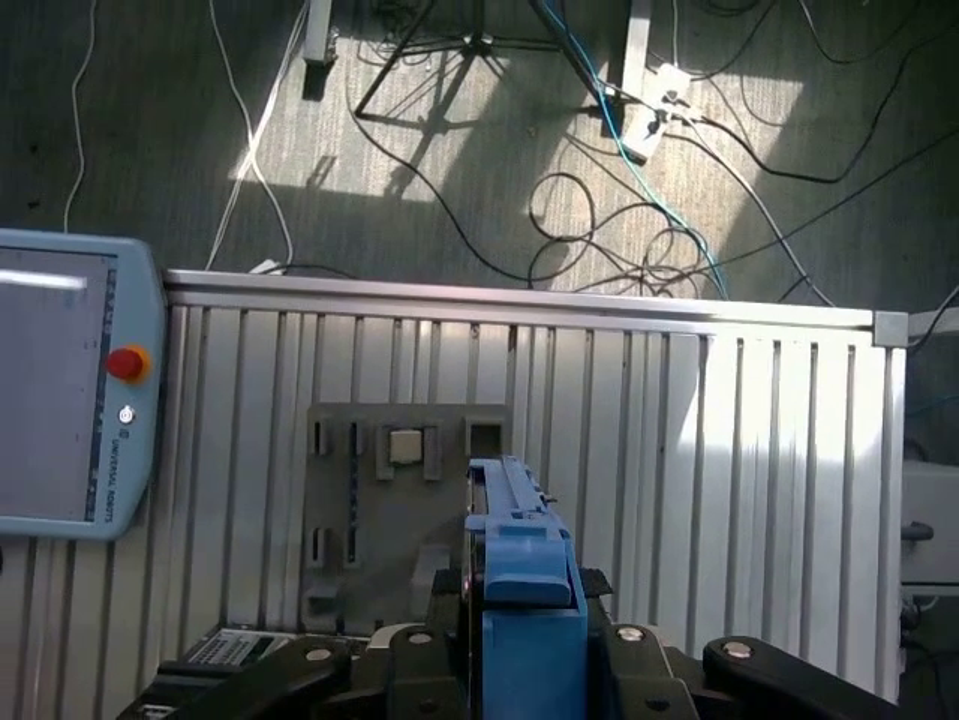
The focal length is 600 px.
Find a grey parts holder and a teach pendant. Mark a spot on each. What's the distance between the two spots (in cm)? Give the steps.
Grey parts holder: pixel (337, 497), depth ≈ 59.9 cm
Teach pendant: pixel (60, 390), depth ≈ 57.8 cm
Gap in the image plane ≈ 29.0 cm
Depth gap = 59.9 - 57.8 = 2.1 cm
Total distance = sqrt(gap in the image plane^2 + depth gap^2) = sqrt(29.0^2 + 2.1^2) = 29.1 cm
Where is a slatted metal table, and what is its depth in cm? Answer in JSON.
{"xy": [749, 452], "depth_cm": 61.9}
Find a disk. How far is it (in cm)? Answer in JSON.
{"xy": [517, 542], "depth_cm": 13.1}
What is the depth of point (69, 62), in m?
1.496
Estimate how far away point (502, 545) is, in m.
0.130
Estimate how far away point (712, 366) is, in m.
0.623
